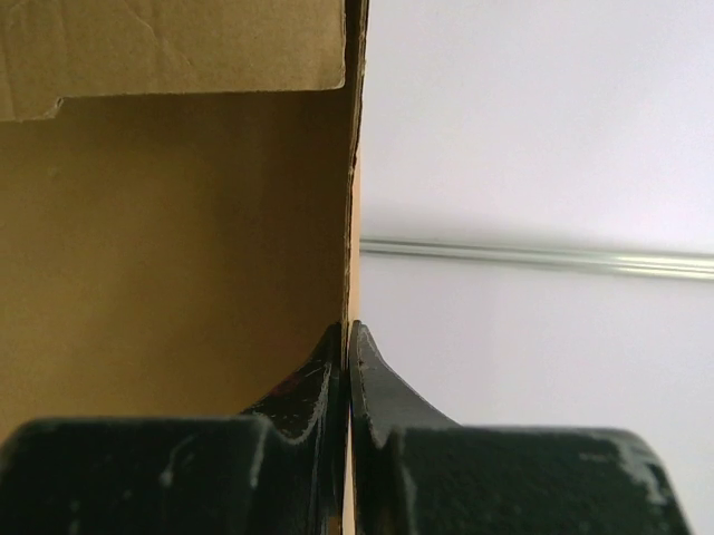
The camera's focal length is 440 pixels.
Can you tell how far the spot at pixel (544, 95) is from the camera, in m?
About 0.593m.

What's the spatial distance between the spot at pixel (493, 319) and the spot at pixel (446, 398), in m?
About 0.168m.

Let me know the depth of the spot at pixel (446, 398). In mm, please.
Estimated at 654mm.

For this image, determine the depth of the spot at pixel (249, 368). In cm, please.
Estimated at 17.8cm.

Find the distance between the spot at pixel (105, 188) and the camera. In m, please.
The depth is 0.178m.

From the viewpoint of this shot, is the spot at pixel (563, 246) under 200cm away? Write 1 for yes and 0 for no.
1

